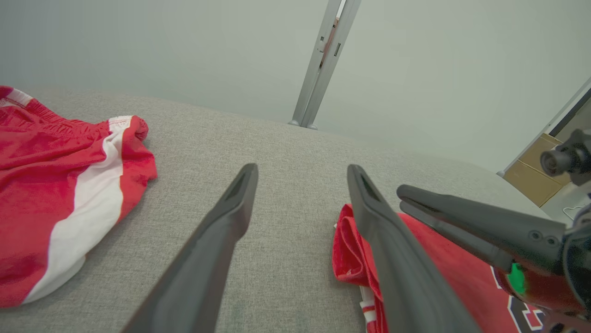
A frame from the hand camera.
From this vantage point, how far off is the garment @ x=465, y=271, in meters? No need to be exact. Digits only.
0.20
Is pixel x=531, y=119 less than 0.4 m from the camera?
No.
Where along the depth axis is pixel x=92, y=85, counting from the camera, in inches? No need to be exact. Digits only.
24
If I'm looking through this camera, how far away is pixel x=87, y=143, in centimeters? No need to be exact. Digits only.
22
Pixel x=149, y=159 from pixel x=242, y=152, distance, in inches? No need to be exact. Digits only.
4
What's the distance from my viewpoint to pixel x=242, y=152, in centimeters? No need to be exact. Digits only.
31
